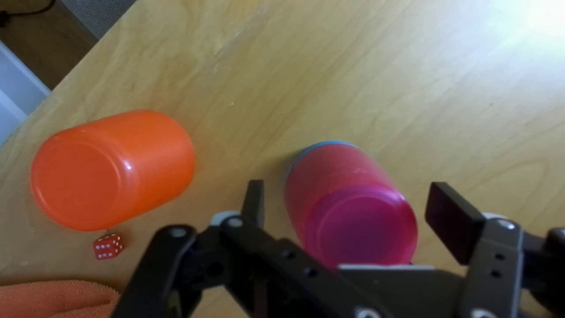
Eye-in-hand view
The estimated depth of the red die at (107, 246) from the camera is 0.250 meters.
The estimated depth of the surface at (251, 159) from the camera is 0.255 meters.
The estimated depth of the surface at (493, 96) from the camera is 0.248 meters.
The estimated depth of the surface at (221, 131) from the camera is 0.251 meters.
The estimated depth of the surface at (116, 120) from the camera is 0.201 meters.
